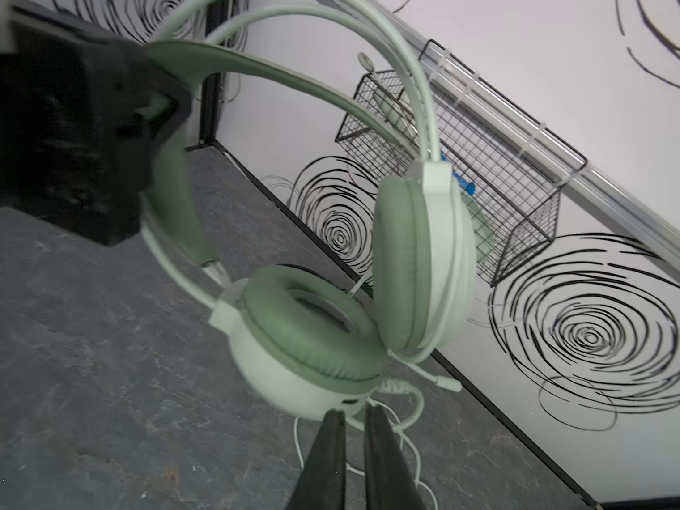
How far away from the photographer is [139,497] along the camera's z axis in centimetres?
35.9

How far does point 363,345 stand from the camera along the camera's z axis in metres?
0.18

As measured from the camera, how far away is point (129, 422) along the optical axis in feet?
1.29

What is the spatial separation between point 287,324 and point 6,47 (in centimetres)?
13.3

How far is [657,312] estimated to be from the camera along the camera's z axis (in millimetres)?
418

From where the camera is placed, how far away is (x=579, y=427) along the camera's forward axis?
560 millimetres

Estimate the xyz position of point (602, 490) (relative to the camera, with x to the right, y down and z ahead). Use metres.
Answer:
(0.528, 0.440, 0.582)

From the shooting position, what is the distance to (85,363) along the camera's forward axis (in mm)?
413

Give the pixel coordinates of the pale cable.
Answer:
[419, 404]

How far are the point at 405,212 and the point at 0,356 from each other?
52.2 centimetres

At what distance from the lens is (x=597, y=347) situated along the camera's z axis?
487 millimetres

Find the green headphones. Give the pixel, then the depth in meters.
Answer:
(421, 262), 0.150 meters

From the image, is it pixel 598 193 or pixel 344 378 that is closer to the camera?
pixel 344 378

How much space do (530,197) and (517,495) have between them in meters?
0.50

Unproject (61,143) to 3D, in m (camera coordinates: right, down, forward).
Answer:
(-0.092, -0.034, 0.103)

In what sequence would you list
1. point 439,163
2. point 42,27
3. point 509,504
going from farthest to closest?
point 509,504 > point 439,163 > point 42,27

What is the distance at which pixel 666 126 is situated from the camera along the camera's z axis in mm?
333

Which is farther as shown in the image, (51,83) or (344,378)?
(344,378)

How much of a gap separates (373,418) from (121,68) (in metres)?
0.13
